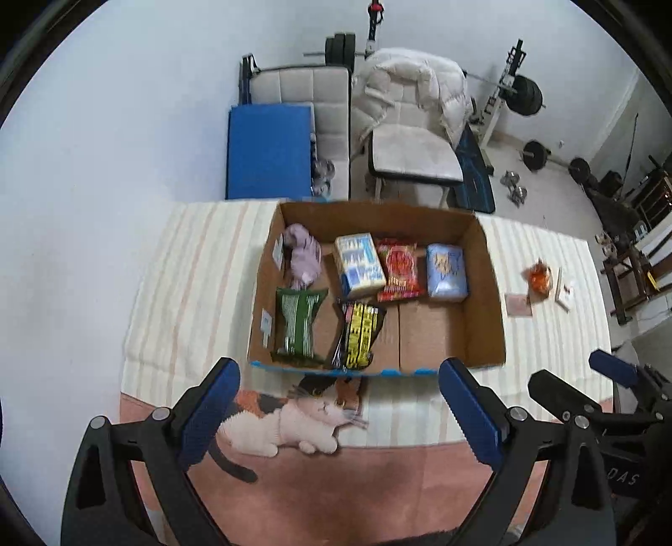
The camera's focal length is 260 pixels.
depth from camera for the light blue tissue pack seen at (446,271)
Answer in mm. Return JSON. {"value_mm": 413}
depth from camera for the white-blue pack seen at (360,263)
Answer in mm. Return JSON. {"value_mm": 398}
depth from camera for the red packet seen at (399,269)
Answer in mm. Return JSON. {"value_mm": 410}
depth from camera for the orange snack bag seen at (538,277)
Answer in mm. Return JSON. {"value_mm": 417}
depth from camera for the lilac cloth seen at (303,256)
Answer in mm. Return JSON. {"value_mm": 402}
